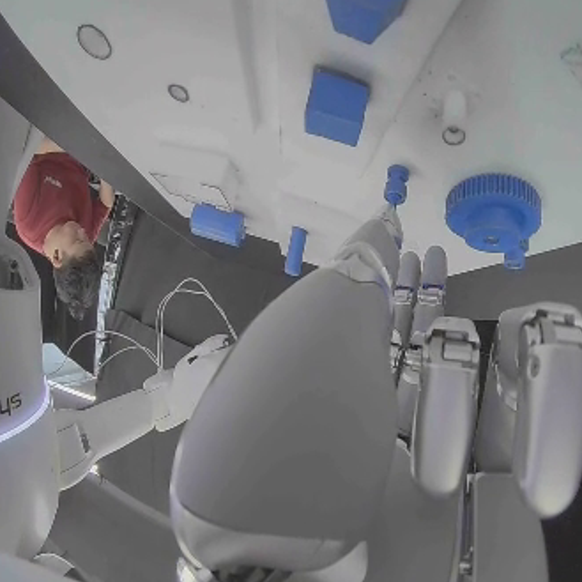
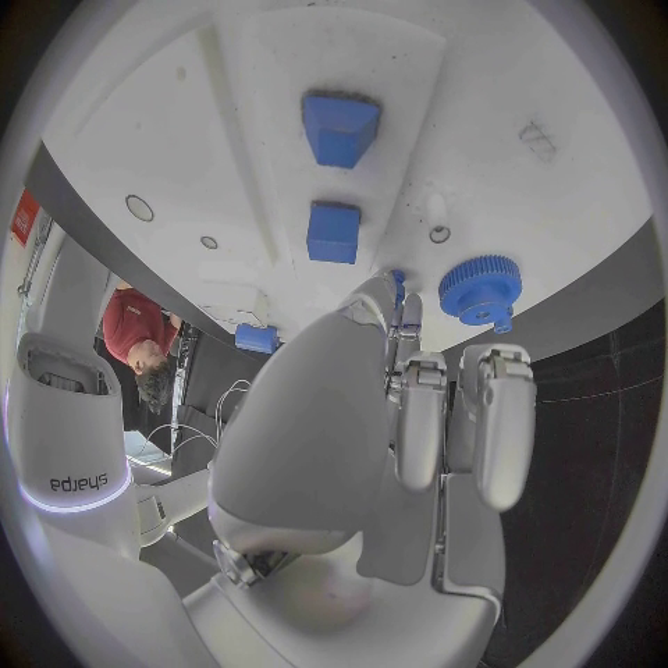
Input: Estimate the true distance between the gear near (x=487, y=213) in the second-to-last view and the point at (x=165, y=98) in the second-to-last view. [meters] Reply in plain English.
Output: 0.186 metres or so.
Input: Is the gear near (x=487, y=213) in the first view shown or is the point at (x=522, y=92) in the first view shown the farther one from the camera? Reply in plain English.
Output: The gear near (x=487, y=213) in the first view shown is the farther one.
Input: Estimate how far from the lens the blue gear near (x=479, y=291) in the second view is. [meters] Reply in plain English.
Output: It's roughly 0.099 metres from the lens.
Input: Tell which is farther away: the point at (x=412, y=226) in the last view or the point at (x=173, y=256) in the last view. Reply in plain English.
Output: It would be the point at (x=173, y=256) in the last view.
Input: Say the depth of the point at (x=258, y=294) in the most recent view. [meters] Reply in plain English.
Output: About 0.169 metres from the camera.
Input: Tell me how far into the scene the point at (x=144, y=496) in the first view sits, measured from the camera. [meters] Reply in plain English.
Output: 0.949 metres or so.
